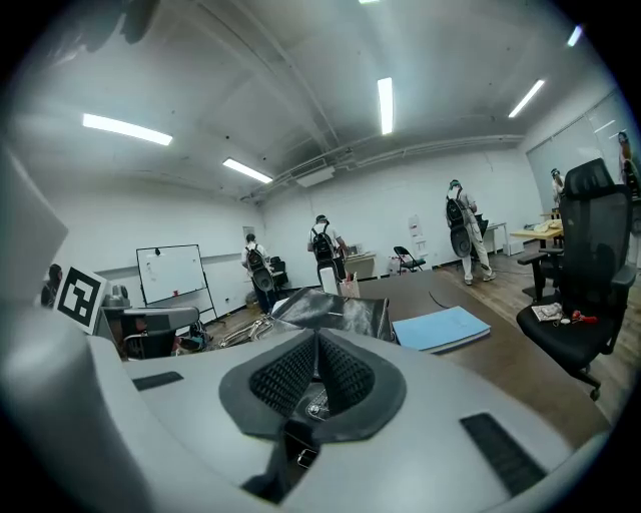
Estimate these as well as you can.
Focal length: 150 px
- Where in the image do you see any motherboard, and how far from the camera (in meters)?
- I don't see any motherboard in this image.
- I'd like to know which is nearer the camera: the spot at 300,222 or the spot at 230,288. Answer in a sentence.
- Looking at the spot at 300,222 and the spot at 230,288, the camera sits closer to the spot at 230,288.
